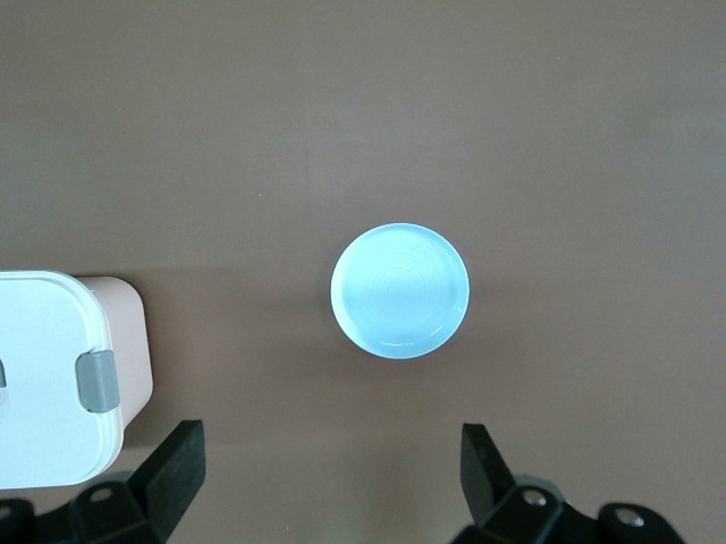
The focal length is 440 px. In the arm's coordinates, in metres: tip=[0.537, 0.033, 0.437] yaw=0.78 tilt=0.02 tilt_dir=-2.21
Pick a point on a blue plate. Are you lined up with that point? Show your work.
Blue plate: at (399, 290)
Going straight down, the gripper lands at: (359, 280)
Gap right in the image ~ 0.054 m
Gap up in the image ~ -0.015 m
Image right, in the arm's axes = (cos(yaw), sin(yaw)) = (cos(0.78), sin(0.78)) = (0.711, 0.703)
Image up, in the arm's axes = (-sin(yaw), cos(yaw)) = (-0.703, 0.711)
Move = gap right * image right + gap up * image up = 0.054 * (0.711, 0.703) + (-0.015) * (-0.703, 0.711) = (0.049, 0.027) m
Target = tip + move = (0.537, 0.033) + (0.049, 0.027) = (0.586, 0.060) m
Distance to move = sqrt(0.049**2 + 0.027**2) = 0.056 m
Lined up (within 0.02 m)? 0.056 >= 0.02, so no
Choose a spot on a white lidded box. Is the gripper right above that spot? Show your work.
White lidded box: at (51, 375)
Going straight down, the gripper lands at: (359, 280)
Gap right in the image ~ -0.321 m
Gap up in the image ~ -0.077 m
Image right, in the arm's axes = (cos(yaw), sin(yaw)) = (cos(0.78), sin(0.78)) = (0.711, 0.703)
Image up, in the arm's axes = (-sin(yaw), cos(yaw)) = (-0.703, 0.711)
Move = gap right * image right + gap up * image up = -0.321 * (0.711, 0.703) + (-0.077) * (-0.703, 0.711) = (-0.174, -0.280) m
Target = tip + move = (0.537, 0.033) + (-0.174, -0.280) = (0.363, -0.247) m
Distance to move = sqrt((-0.174)**2 + (-0.280)**2) = 0.330 m
Lined up (within 0.02 m)? 0.330 >= 0.02, so no
